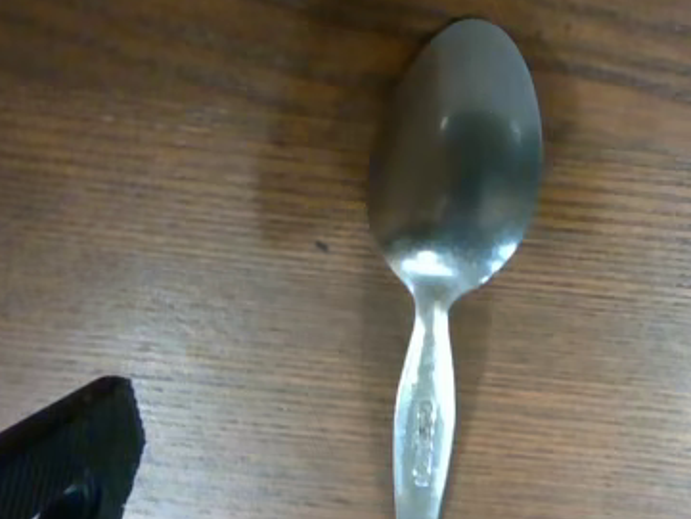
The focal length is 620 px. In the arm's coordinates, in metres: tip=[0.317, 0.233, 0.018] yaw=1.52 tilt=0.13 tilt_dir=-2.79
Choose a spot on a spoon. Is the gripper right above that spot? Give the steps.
Spoon: pixel (458, 148)
Where the gripper would land: (433, 350)
Offset right in the image: about 0.003 m
Offset up in the image: about 0.037 m
Image right, in the arm's axes = (cos(yaw), sin(yaw)) = (cos(1.52), sin(1.52)) = (0.051, 0.999)
Image up, in the arm's axes = (-sin(yaw), cos(yaw)) = (-0.999, 0.051)
Move = offset right * image right + offset up * image up = 0.003 * (0.051, 0.999) + 0.037 * (-0.999, 0.051) = (-0.037, 0.005) m
Goal = tip + move = (0.317, 0.233) + (-0.037, 0.005) = (0.280, 0.238) m
Distance to move = sqrt((-0.037)^2 + 0.005^2) = 0.037 m
Lined up (within 0.02 m)? 0.037 >= 0.02, so no
